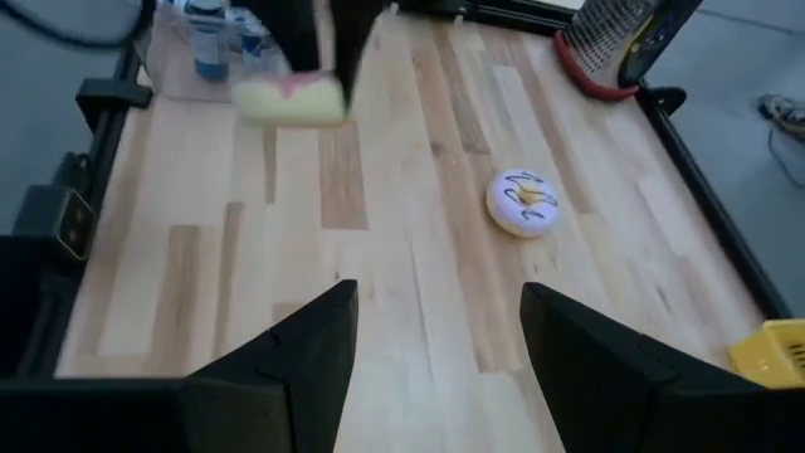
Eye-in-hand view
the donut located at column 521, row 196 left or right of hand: Right.
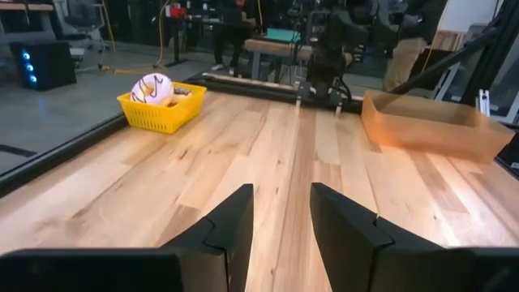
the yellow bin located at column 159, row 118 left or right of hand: Left.
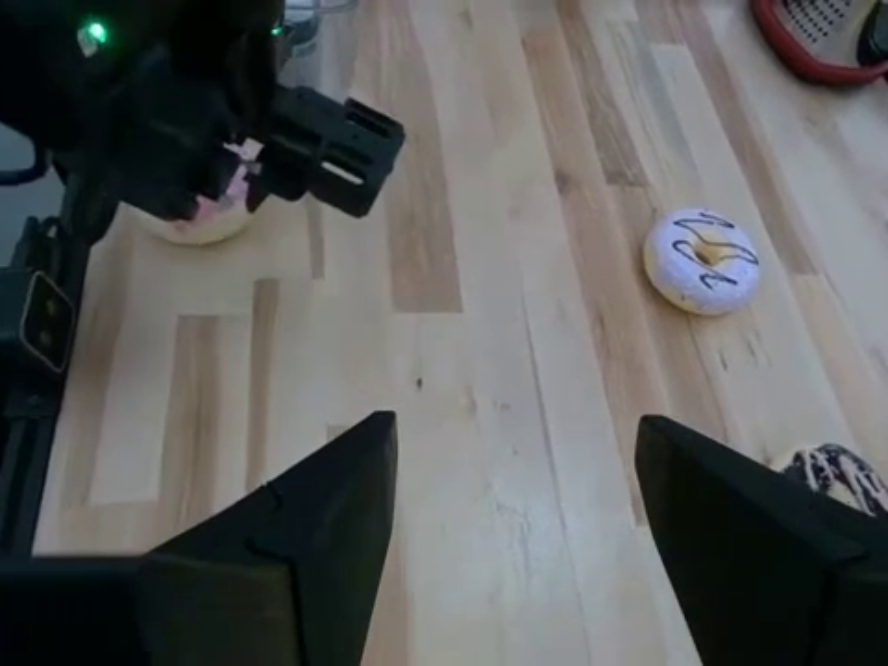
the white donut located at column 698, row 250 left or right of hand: Right.
